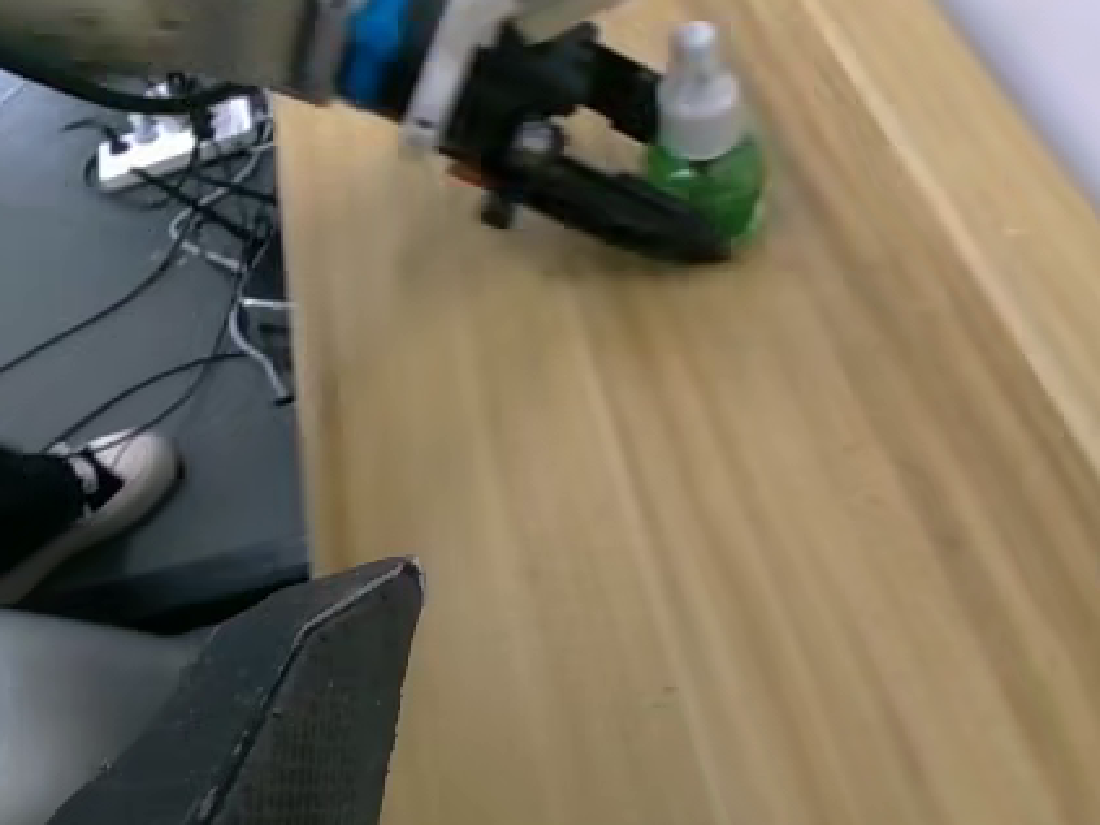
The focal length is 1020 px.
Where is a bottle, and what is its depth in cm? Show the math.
Position in the image: (703, 160)
Edge pixels: (704, 24), (704, 217)
Apparent size = 217 - 24 = 193 px
Real size ~ 6.4 cm
Distance from the camera = focal length * real size / apparent size = 1020 * 6.4 / 193 = 33.8 cm
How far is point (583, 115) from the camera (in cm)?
41.3
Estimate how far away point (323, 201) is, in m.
0.410
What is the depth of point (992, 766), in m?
0.273
